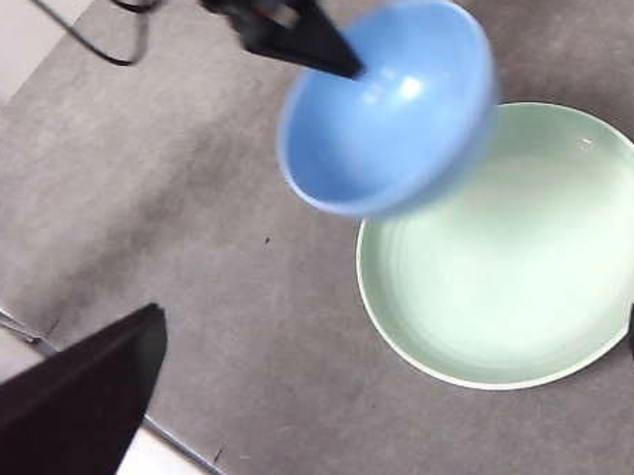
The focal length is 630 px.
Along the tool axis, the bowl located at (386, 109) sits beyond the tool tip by 29.8 centimeters.
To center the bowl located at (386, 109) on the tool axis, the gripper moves 0.7 centimeters left and 4.1 centimeters down.
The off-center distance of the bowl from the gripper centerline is 0.7 centimeters left.
